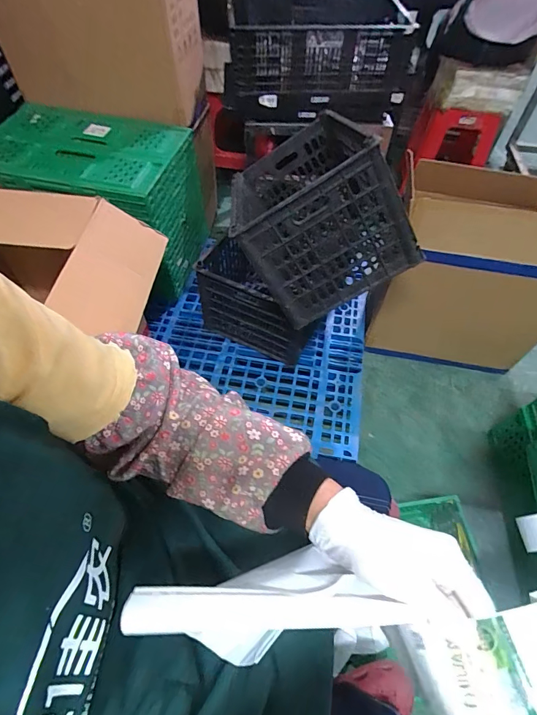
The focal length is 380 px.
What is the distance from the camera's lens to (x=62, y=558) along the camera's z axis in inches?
9.49

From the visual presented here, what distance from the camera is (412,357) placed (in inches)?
59.58

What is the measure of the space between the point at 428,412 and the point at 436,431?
79 millimetres

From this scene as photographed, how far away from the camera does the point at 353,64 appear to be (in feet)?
4.183

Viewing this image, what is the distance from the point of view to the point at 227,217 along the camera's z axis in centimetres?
188.9

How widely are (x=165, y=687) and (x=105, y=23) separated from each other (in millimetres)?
1662

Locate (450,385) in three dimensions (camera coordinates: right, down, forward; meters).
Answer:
(0.718, 0.110, 1.472)

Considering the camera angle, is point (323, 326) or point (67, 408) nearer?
point (67, 408)

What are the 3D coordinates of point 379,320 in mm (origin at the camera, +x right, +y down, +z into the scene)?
(401, -135, 1365)

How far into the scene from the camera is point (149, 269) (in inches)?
38.00

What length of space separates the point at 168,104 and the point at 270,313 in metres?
0.810

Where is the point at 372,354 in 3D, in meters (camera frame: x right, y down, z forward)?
(0.420, -0.013, 1.521)

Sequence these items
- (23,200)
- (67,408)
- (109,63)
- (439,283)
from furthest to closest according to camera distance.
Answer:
1. (109,63)
2. (439,283)
3. (23,200)
4. (67,408)

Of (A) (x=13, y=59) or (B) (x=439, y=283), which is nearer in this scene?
(B) (x=439, y=283)

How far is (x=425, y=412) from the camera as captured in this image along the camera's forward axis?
1.406 metres

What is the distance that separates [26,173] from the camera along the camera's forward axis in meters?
1.152

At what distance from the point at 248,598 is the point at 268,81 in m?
1.485

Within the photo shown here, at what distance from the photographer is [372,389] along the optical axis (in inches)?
56.20

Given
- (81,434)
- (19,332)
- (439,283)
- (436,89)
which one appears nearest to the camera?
(19,332)

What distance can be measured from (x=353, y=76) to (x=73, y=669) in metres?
1.622

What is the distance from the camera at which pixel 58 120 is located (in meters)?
1.325

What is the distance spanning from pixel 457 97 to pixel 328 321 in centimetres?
120.2

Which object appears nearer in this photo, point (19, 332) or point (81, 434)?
point (19, 332)
